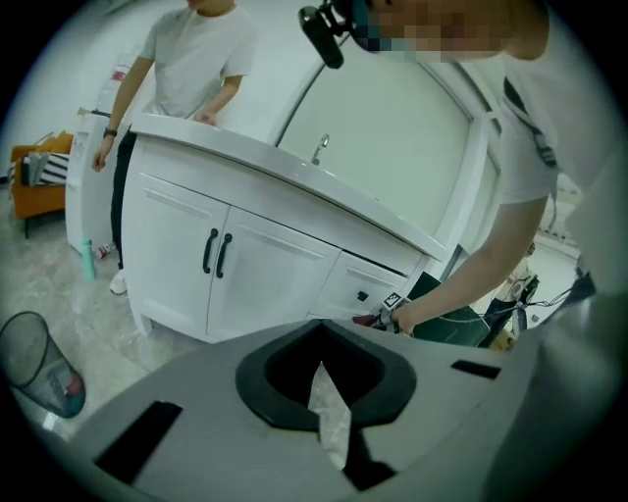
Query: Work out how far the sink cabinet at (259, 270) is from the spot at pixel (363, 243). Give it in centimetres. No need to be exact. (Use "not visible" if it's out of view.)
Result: ~28 cm
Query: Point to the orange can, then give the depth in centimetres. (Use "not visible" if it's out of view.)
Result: not visible
